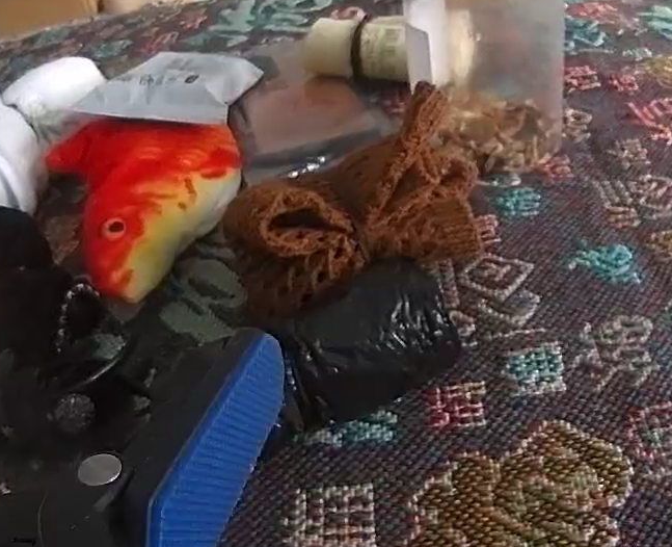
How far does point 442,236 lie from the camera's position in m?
0.244

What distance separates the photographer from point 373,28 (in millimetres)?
405

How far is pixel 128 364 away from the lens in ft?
0.889

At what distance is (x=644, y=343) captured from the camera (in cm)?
22.4

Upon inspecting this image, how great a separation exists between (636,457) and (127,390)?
190 mm

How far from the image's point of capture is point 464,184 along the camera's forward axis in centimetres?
27.6

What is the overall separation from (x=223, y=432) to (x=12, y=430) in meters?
0.175

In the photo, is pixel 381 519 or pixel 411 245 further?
pixel 411 245

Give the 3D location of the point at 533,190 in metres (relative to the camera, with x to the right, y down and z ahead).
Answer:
(0.099, -0.041, 0.309)

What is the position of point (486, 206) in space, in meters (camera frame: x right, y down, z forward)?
(0.074, -0.033, 0.308)

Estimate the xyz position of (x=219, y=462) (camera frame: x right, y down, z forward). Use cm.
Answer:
(-1.9, 2.9, 9.4)

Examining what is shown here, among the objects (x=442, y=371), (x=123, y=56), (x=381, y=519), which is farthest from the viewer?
(x=123, y=56)

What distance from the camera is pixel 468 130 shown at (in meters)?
0.314

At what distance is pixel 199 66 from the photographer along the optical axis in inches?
14.06

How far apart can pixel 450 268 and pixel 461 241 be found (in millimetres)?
36

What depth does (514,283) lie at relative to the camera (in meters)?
0.265

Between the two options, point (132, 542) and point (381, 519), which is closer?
point (132, 542)

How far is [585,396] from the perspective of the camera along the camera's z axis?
215 mm

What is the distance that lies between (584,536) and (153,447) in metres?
0.143

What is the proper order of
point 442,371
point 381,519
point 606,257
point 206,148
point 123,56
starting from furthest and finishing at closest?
1. point 123,56
2. point 206,148
3. point 606,257
4. point 442,371
5. point 381,519

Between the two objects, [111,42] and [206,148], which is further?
[111,42]

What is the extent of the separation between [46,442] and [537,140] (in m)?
0.273

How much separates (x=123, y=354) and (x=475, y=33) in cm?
21.0
